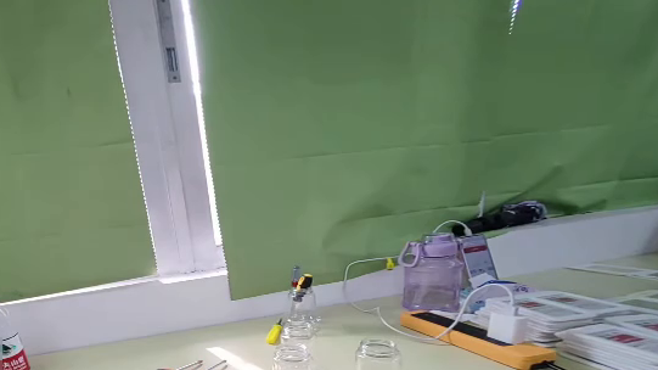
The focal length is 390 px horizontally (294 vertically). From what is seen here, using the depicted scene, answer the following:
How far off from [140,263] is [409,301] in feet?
1.881

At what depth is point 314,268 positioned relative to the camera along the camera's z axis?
897 mm

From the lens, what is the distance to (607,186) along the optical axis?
1.512m

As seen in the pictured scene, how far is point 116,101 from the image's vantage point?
0.650 m

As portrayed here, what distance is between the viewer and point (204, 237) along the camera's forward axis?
2.747 ft

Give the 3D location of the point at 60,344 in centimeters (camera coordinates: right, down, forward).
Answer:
(-48.7, 39.2, 58.7)

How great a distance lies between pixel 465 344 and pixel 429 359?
88 mm

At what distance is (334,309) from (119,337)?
1.622ft

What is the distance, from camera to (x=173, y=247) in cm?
80.4

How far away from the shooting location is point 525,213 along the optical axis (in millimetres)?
1289

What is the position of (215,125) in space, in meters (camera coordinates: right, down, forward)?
(-0.200, -0.154, 0.781)

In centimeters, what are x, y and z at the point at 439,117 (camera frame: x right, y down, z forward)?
(21.1, -17.7, 113.7)

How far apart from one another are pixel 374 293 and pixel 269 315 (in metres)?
0.251

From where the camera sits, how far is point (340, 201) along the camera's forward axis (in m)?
0.964

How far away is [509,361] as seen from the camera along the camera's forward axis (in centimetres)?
64.0

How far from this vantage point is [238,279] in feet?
2.611
